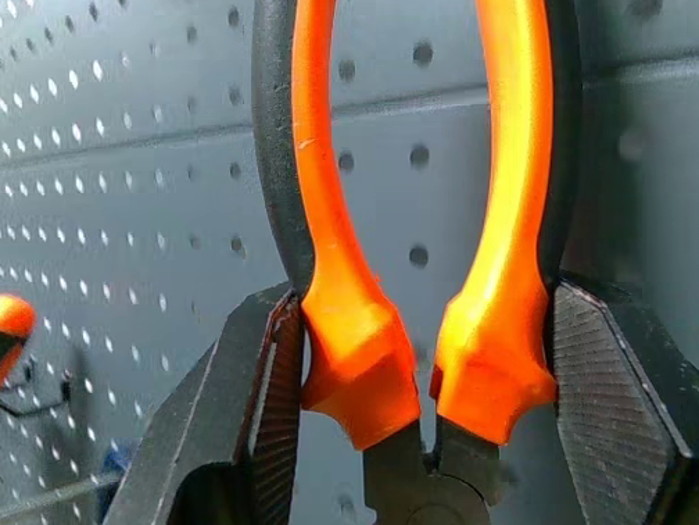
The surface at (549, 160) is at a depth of 8 cm.
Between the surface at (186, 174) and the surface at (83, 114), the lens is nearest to the surface at (186, 174).
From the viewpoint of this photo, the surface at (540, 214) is 8 cm away.
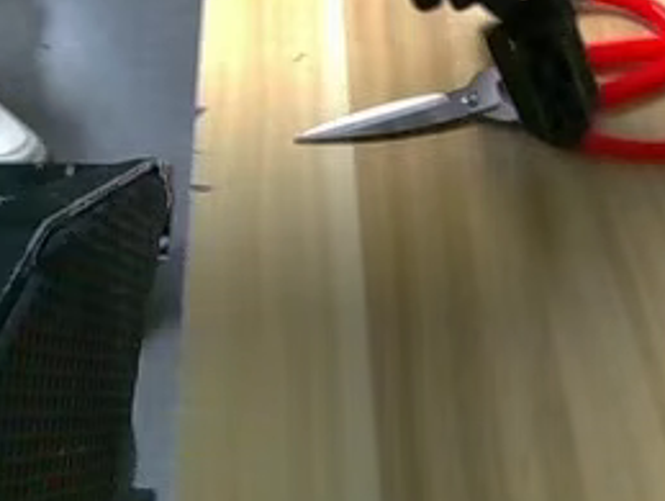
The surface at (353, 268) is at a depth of 33 cm.
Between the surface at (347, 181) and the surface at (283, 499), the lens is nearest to the surface at (283, 499).
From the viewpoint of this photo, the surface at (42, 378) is 7 cm away.
